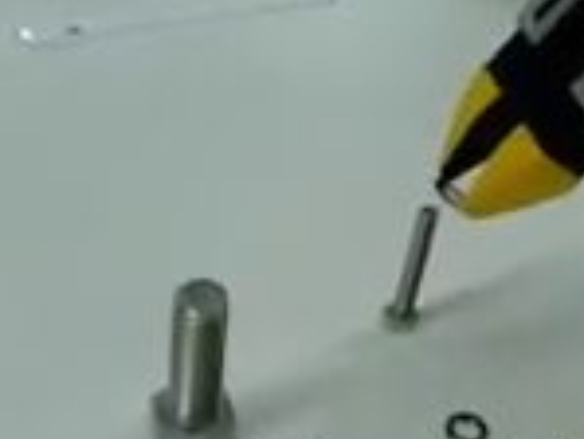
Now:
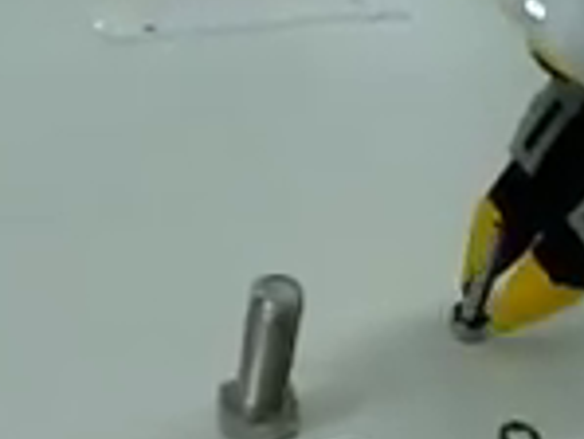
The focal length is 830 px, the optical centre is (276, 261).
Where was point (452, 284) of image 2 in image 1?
[385, 282]
